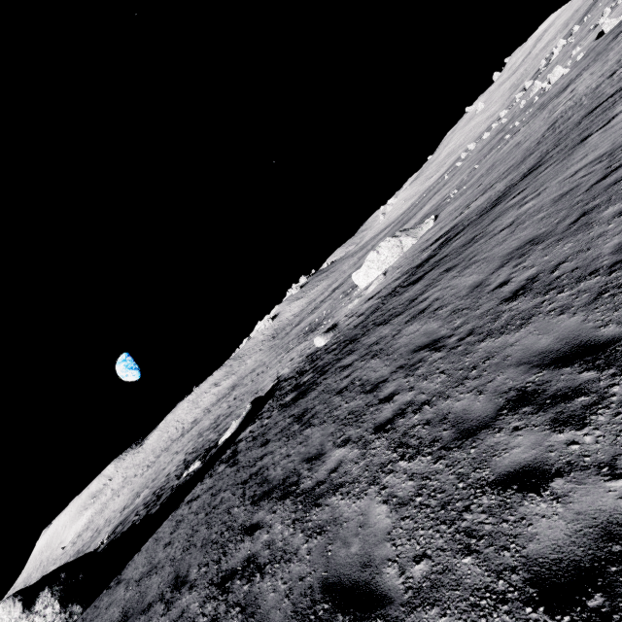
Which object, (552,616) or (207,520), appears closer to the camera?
(552,616)

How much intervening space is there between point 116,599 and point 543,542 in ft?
41.0

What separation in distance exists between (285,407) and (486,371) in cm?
1100

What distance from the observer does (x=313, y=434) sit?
29.6 feet

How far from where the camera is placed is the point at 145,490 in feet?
144

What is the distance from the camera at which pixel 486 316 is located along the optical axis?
7.09 metres

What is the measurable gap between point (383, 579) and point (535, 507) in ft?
6.19

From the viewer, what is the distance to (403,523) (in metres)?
4.02

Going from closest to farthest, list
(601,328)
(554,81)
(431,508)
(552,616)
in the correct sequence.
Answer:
(552,616)
(431,508)
(601,328)
(554,81)

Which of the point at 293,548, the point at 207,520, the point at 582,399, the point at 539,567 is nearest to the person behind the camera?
the point at 539,567

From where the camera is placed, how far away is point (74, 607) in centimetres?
1061

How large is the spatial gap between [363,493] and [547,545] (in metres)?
2.88

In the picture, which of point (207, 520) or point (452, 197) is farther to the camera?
point (452, 197)

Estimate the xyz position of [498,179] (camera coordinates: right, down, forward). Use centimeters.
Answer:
(1266, -891, 2105)

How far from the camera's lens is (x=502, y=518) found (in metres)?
3.14

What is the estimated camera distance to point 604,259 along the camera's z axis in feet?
18.0

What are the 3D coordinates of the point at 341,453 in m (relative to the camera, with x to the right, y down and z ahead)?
(0.67, 3.12, 6.82)

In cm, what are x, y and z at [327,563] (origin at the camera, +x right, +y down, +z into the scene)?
(23, 359, 443)

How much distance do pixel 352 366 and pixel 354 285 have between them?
2935 cm

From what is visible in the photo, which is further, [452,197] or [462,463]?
[452,197]

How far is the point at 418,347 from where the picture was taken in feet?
28.2

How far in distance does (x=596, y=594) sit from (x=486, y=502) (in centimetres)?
120

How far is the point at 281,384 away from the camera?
2319 centimetres
